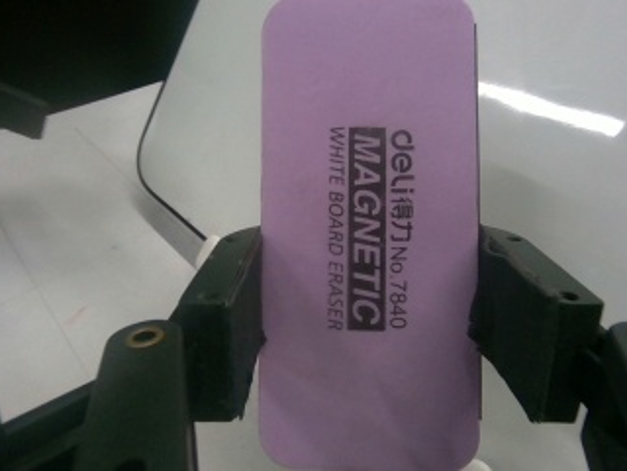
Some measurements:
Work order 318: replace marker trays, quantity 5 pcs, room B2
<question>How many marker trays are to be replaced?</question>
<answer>5 pcs</answer>
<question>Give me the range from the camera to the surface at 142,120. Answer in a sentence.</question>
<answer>The camera is separated from the surface at 142,120 by 17.3 inches.</answer>
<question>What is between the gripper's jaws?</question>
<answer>a purple whiteboard eraser</answer>
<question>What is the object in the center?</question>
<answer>a whiteboard eraser</answer>
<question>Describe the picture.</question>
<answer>A black gripper holds a purple Deli magnetic whiteboard eraser above a glossy white surface, with a dark cable-like line and a black object at the upper left.</answer>
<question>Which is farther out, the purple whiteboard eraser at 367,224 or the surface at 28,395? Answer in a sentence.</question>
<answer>As for the purple whiteboard eraser at 367,224 and the surface at 28,395, the farther away is the surface at 28,395.</answer>
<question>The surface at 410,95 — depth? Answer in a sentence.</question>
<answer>Looking through the camera, the surface at 410,95 is about 3.4 inches away.</answer>
